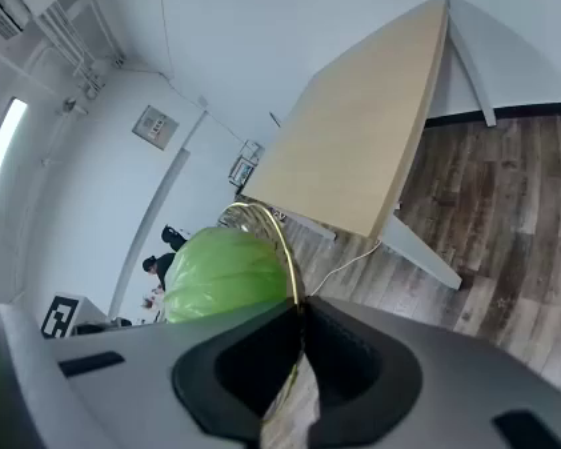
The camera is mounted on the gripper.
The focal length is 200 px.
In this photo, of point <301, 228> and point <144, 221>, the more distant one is point <144, 221>.
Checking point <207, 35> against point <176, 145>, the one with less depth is point <207, 35>.
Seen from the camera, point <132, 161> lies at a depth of 253 centimeters.
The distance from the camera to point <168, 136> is 264 centimeters.
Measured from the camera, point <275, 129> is 229 centimeters away.
